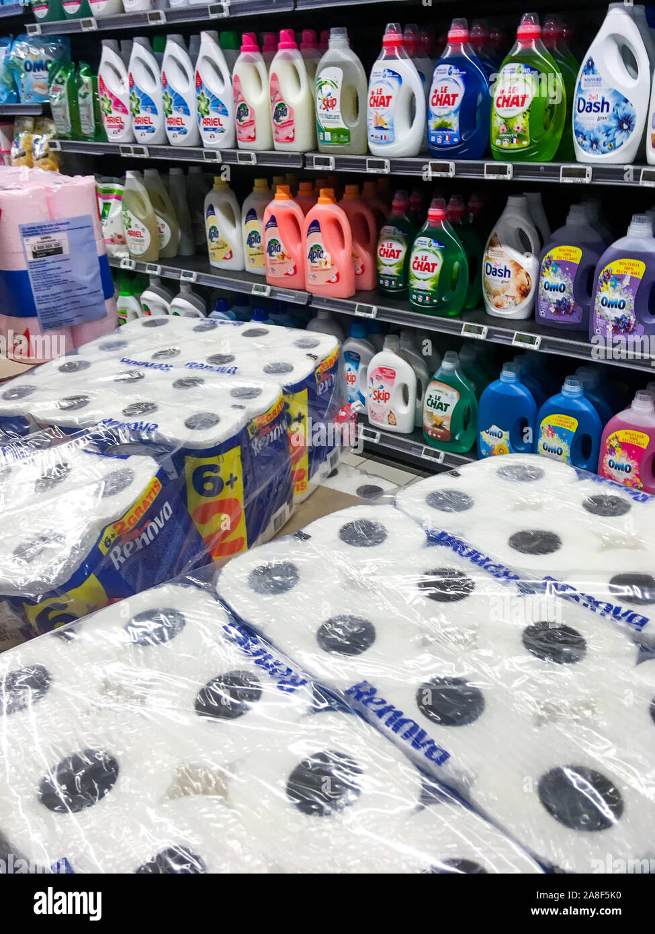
In the real world, how long is the blue detergent bottle located at <459, 100>? 28 centimetres
Between the pink detergent bottle located at <328, 249> and the bottle label located at <601, 113>, who has larger size in reality? The pink detergent bottle
Tell me which of the pink detergent bottle located at <328, 249> and the liquid detergent bottle located at <527, 99> is more distant from the lens. The pink detergent bottle
